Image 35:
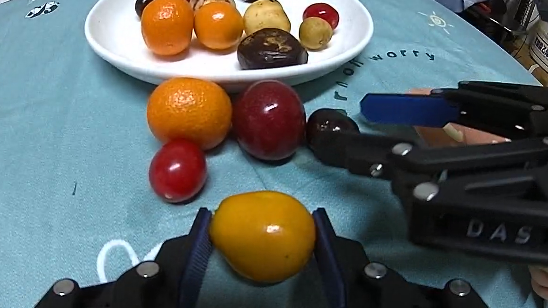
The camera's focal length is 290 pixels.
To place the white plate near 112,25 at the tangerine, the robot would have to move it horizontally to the right in the image.
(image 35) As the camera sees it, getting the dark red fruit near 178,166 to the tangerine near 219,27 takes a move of 0.8 cm to the right, 9.5 cm up and 7.2 cm forward.
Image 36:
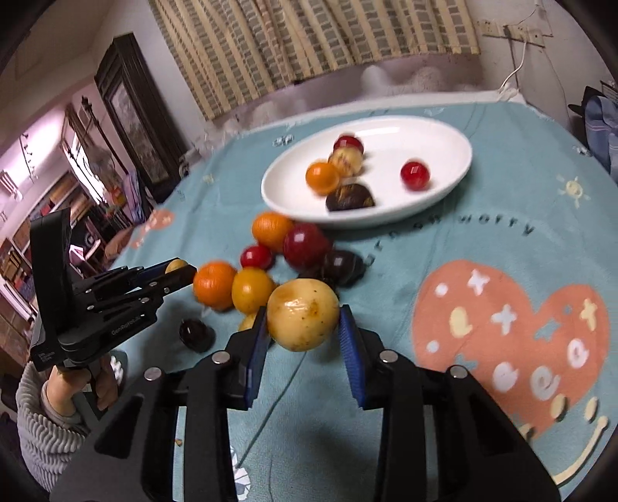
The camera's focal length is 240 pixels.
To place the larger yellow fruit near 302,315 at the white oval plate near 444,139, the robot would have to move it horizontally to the right in the image.
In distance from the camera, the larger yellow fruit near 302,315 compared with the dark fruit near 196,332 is closer.
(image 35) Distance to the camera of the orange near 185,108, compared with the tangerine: closer.
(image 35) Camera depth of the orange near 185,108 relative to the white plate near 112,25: closer.
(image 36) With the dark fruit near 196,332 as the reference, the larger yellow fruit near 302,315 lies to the right in the picture.
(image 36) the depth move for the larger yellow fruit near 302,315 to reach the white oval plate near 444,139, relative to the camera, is farther
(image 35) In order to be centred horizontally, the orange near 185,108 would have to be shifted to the right.
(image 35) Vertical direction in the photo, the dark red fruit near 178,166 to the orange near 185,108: up.
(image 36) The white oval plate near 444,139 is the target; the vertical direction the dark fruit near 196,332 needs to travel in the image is up.
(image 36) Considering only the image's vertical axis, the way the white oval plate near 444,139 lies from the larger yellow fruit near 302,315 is up.
